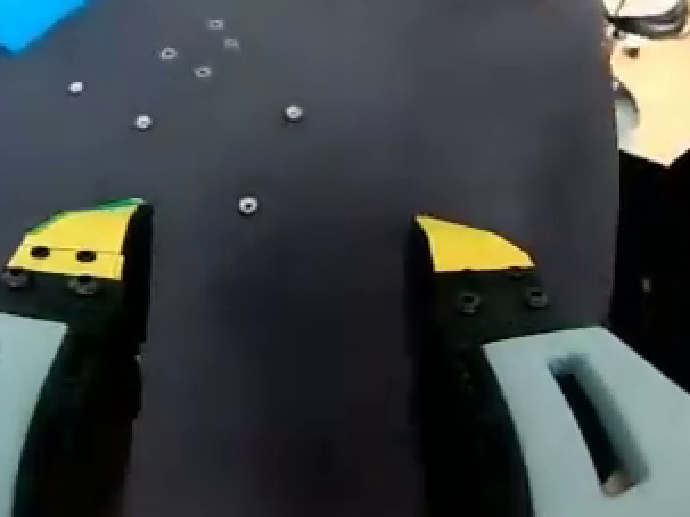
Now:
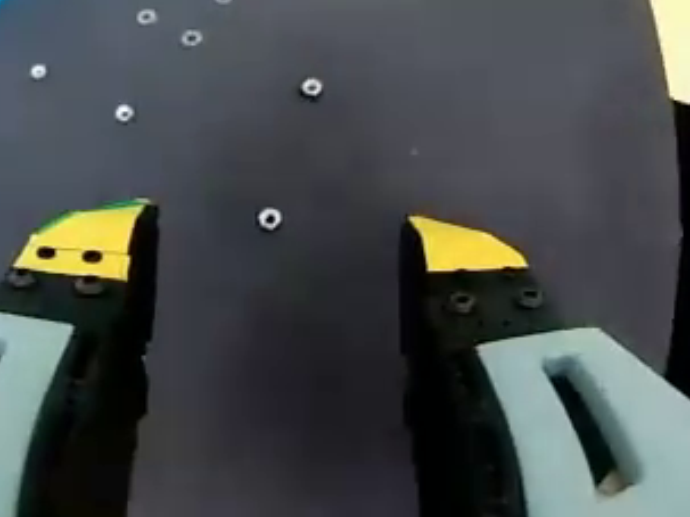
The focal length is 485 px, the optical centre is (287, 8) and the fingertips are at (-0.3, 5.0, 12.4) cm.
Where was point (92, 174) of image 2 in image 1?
[108, 168]
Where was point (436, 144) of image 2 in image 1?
[399, 167]
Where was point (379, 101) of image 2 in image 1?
[353, 128]
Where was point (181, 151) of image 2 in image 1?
[185, 158]
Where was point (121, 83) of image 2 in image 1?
[142, 100]
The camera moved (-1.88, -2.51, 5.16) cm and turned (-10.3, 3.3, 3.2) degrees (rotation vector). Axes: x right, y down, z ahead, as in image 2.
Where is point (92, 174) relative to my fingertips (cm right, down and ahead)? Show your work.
Same point in image 1: (108, 168)
Lens distortion: large, but it mostly cancels out here
Without the rotation = (108, 168) rotated by (10.3, -3.3, -3.2) degrees = (91, 88)
Parallax in y = 88 - 174 = -86 px
Pixels from centre = 88 - 8 = 80 px
Depth = (focal length · move down - pixels from centre · move ahead) / parallax = (485 · (-2.51) - 80 · 5.16) / (-86) = (-1217.35 - 412.8) / (-86) = -1630.15 / (-86) = 19.0 cm
Right of the camera ≈ -8.5 cm
Down from the camera ≈ 7.2 cm
From the fingertips = (right, down, depth) - fingertips = (-8.5, 7.2, 19.0) - (-0.3, 5.0, 12.4) = (-8.2, 2.2, 6.6) cm
Would closing now pinch that exact spot? no
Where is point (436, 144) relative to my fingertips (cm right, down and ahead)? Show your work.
Same point in image 1: (399, 167)
Lens distortion: small
Without the rotation = (399, 167) rotated by (10.3, -3.3, -3.2) degrees = (372, 68)
Parallax in y = 68 - 144 = -76 px
Pixels from centre = 68 - 8 = 60 px
Depth = (focal length · move down - pixels from centre · move ahead) / parallax = (485 · (-2.51) - 60 · 5.16) / (-76) = (-1217.35 - 309.6) / (-76) = -1526.95 / (-76) = 20.1 cm
Right of the camera ≈ 6.6 cm
Down from the camera ≈ 6.0 cm
From the fingertips = (right, down, depth) - fingertips = (6.6, 6.0, 20.1) - (-0.3, 5.0, 12.4) = (6.9, 1.0, 7.7) cm
Would closing now pinch that exact spot? no
